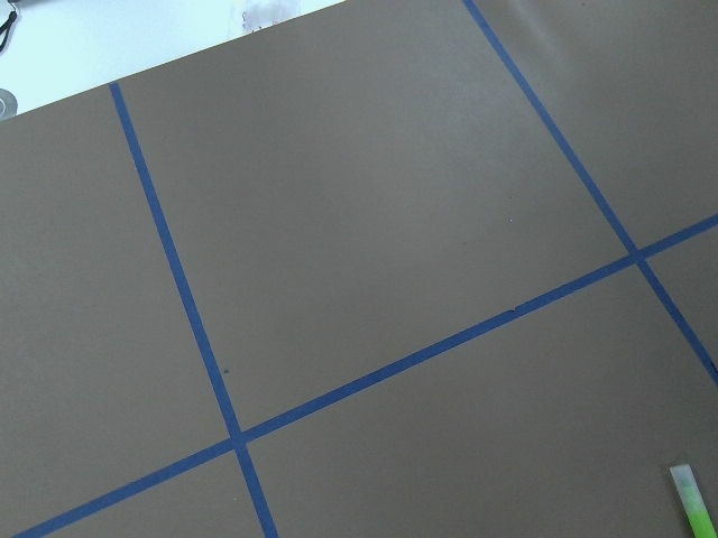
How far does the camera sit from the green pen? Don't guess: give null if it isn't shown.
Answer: 42.1 cm
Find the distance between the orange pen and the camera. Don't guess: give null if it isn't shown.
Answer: null
